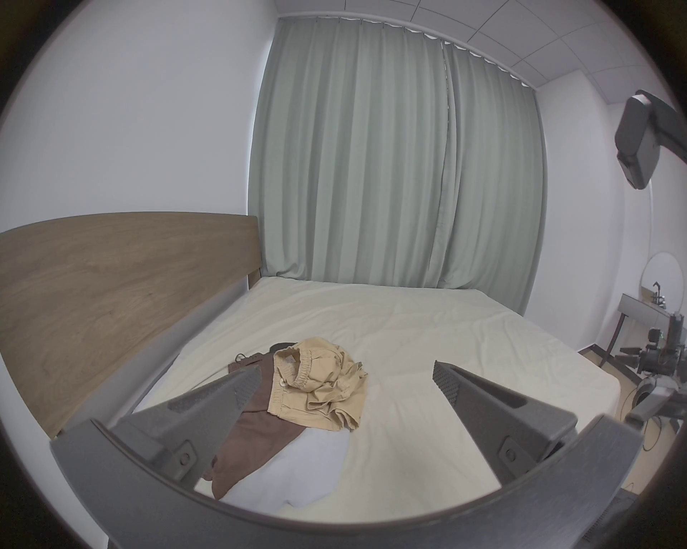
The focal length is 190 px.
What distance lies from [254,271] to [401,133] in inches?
61.55

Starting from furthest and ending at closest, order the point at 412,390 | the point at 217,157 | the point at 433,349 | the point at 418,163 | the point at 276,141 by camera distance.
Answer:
the point at 418,163 → the point at 276,141 → the point at 217,157 → the point at 433,349 → the point at 412,390

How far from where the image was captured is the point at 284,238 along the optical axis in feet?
4.443

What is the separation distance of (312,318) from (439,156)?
1536 mm

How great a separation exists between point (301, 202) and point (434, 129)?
125.8 centimetres

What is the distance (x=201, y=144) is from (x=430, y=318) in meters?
1.510

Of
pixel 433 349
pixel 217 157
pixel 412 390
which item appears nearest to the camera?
pixel 412 390

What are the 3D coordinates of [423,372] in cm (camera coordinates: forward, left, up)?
(57.0, -28.0, -34.2)

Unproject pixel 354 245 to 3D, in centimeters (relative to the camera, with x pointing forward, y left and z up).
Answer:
(143.9, -8.5, 23.1)

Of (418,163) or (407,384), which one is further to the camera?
(418,163)

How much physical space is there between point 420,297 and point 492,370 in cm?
76.7

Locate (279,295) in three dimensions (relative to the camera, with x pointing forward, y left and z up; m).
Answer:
(1.105, 0.390, -0.126)

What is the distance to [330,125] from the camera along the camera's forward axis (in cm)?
113.5

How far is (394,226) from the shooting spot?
139.9cm

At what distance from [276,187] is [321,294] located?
830 millimetres

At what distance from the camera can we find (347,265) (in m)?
1.477

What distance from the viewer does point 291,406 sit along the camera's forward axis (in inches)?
14.54

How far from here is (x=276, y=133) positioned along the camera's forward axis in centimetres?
109.8

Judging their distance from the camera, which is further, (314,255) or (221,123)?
(314,255)

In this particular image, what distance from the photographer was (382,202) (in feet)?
4.362

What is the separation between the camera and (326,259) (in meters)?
1.480

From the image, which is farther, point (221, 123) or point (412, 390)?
point (221, 123)

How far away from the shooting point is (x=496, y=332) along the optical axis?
2.698 ft
